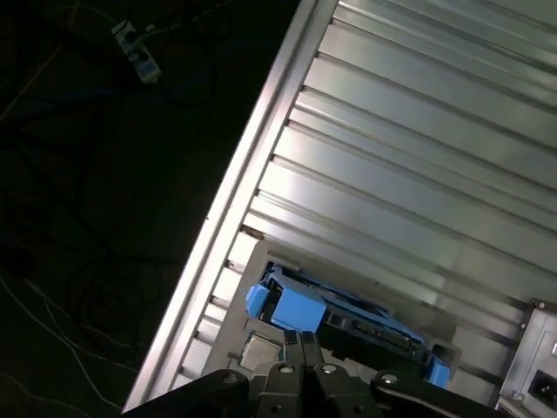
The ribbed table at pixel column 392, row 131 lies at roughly 14 inches from the camera.
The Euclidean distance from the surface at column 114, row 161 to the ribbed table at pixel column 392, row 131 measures 43 inches.
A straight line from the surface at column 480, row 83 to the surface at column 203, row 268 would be 14 inches long.
